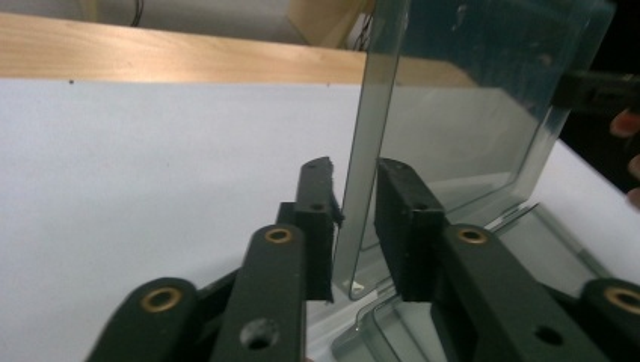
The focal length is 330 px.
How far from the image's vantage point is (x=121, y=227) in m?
0.146

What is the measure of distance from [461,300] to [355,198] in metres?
0.059

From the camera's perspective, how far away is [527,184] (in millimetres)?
240

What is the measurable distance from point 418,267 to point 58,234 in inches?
5.59

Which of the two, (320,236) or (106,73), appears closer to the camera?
(320,236)

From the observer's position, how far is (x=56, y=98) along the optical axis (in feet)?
0.576

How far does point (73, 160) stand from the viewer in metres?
0.157

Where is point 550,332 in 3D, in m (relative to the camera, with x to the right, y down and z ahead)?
(0.035, 0.023, 0.050)

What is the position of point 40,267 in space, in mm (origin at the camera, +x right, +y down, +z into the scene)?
(-106, 33, 124)

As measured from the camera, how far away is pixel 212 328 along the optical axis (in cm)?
6.3

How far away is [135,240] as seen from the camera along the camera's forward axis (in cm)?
14.5

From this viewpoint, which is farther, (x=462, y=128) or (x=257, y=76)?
(x=257, y=76)

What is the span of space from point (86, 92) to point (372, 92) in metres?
0.175

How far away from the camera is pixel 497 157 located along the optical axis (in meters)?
0.207

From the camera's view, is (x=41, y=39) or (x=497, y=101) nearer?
(x=497, y=101)

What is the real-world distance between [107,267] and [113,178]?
0.047 m

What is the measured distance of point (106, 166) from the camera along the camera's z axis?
0.531 ft
